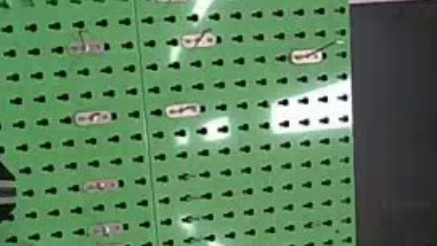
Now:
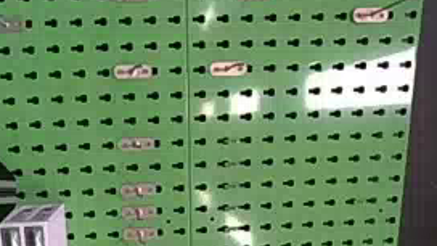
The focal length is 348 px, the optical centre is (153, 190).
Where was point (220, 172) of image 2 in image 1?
[184, 207]
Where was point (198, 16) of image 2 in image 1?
[151, 65]
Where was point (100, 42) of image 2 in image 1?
[61, 93]
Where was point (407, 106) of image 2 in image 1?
[349, 135]
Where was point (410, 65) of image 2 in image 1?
[347, 98]
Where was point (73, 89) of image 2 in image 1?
[37, 137]
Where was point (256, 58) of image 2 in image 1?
[207, 99]
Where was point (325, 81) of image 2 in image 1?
[273, 116]
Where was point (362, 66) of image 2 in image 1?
[304, 101]
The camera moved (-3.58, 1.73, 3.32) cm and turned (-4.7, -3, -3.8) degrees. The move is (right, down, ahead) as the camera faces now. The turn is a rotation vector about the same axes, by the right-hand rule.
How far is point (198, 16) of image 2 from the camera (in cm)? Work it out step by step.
In image 1: (151, 65)
Lens distortion: small
With the camera's turn undone = (151, 65) rotated by (4.7, 3, 3.8) degrees = (179, 32)
Shift in x = 179 − 198 = -19 px
Pixels from centre = 179 − 153 = 26 px
Depth = (focal length × move right − pixels from centre × move ahead) / shift = (348 × (-3.58) − 26 × 3.32) / (-19) = (-1245.84 − 86.32) / (-19) = -1332.16 / (-19) = 70.1 cm
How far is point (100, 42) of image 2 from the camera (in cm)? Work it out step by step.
In image 1: (61, 93)
Lens distortion: small
With the camera's turn undone = (61, 93) rotated by (4.7, 3, 3.8) degrees = (86, 57)
Shift in y = 57 − 42 = 15 px
Pixels from centre = 57 − 190 = -133 px
Depth = (focal length × move down − pixels from centre × move ahead) / shift = (348 × 1.73 − (-133) × 3.32) / 15 = (602.04 − (-441.56)) / 15 = 1043.6 / 15 = 69.6 cm
